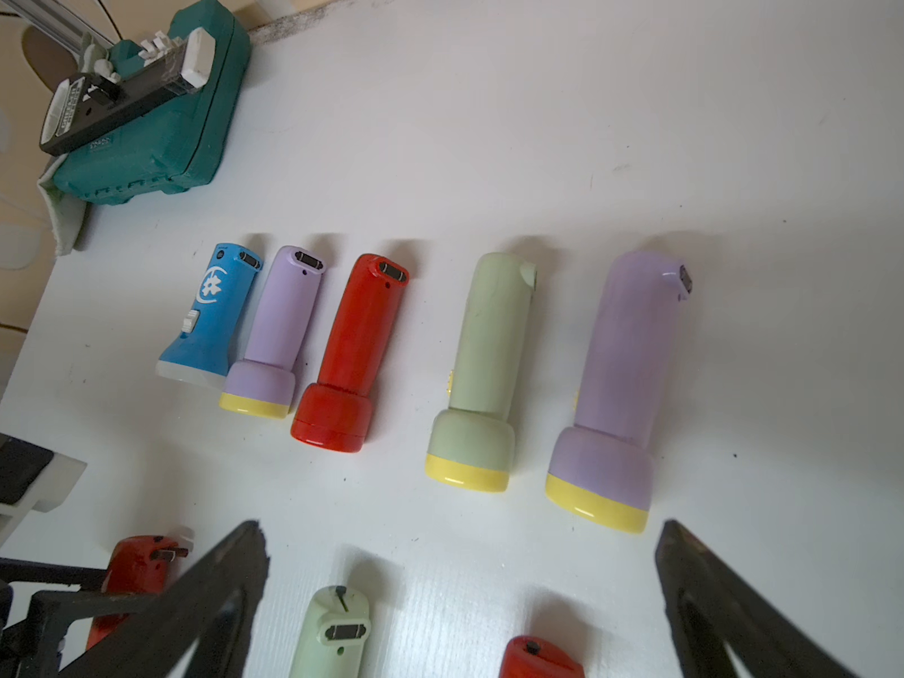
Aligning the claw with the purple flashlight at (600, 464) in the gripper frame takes 6.1 cm right and 3.7 cm down.
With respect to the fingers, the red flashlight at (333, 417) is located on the left.
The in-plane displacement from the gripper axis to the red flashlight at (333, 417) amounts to 8.1 cm left and 6.2 cm down.
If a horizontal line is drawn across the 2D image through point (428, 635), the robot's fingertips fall above it.
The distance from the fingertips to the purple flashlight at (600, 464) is 9.6 cm.
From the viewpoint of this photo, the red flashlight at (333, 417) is 23.6 cm away.
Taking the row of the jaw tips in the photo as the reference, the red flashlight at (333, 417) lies above it.
